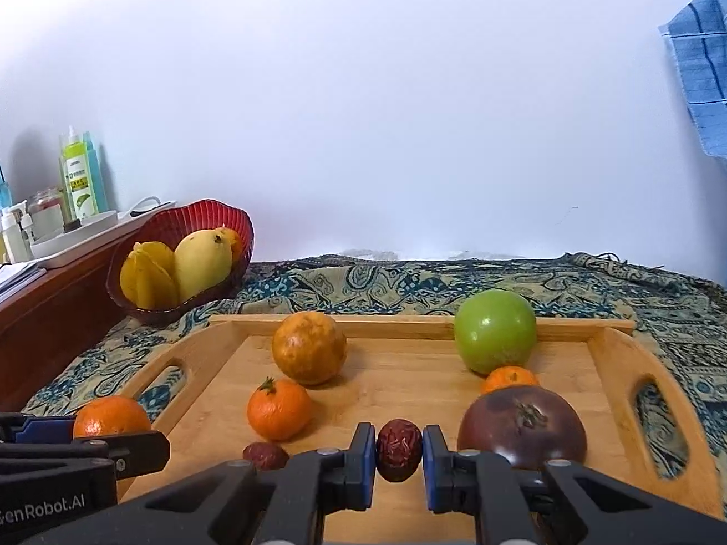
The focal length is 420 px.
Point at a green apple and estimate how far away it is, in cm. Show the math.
Pixel: (494, 330)
Opposite edges: (455, 340), (535, 320)
Size in pixels = sqrt((535 - 455)^2 + (340 - 320)^2) = 82 px
True size ≈ 5.6 cm
Distance = focal length * true size / size in pixels = 420 * 5.6 / 82 = 28.7 cm
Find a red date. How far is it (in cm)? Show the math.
Pixel: (399, 449)
Opposite edges: (399, 418), (399, 482)
Size in pixels = 482 - 418 = 64 px
True size ≈ 2.1 cm
Distance = focal length * true size / size in pixels = 420 * 2.1 / 64 = 13.8 cm
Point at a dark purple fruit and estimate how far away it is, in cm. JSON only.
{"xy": [522, 427], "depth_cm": 17.9}
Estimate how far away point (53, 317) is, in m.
0.41
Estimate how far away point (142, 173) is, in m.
0.66
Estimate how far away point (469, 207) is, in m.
0.61
